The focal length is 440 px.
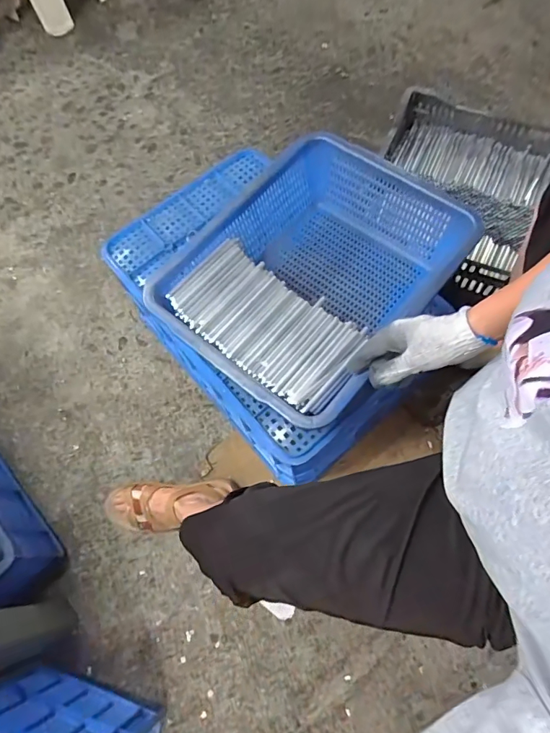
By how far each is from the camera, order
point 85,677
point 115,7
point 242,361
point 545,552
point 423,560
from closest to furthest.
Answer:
point 545,552
point 423,560
point 242,361
point 85,677
point 115,7

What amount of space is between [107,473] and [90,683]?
36.8 cm

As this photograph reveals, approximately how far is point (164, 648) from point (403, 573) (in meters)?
0.60

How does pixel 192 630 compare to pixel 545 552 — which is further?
pixel 192 630

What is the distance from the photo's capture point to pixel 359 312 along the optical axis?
0.79m

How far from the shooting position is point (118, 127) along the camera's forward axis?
143.1 cm

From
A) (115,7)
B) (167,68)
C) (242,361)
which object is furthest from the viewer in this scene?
(115,7)

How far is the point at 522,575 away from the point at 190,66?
1.75 meters

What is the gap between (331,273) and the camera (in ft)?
2.69

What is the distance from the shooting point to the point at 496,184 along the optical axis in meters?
1.00

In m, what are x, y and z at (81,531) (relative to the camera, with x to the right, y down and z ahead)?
(-0.393, 0.335, 0.902)

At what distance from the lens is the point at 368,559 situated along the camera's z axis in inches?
16.86

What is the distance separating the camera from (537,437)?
0.28 metres

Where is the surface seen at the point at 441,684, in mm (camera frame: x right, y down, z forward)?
(289, 552, 772)

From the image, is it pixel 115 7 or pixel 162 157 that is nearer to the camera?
pixel 162 157

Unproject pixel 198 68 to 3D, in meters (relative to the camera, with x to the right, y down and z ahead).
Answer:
(-0.259, -1.004, 1.494)

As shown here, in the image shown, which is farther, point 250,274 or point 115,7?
point 115,7

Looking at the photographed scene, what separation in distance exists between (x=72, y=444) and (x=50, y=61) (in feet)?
4.58

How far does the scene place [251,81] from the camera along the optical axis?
4.785 ft

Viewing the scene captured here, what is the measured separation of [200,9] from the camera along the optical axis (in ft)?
5.42

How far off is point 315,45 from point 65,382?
1377 mm

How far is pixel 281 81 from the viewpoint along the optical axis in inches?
57.36

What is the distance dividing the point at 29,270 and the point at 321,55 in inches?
46.00
